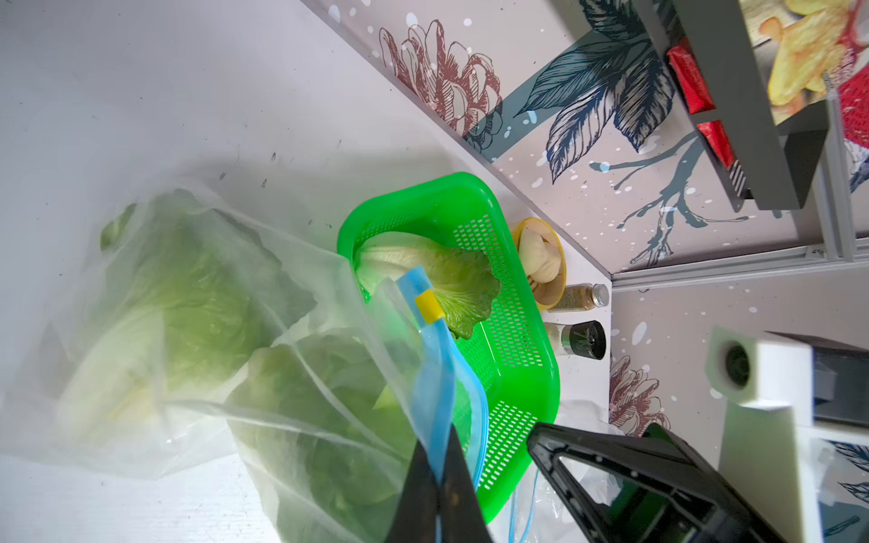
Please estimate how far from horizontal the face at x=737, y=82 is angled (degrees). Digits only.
72
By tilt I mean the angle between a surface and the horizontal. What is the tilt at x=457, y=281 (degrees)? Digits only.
20
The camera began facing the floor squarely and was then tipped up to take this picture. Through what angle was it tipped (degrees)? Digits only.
39
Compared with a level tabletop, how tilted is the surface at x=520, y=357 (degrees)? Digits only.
78
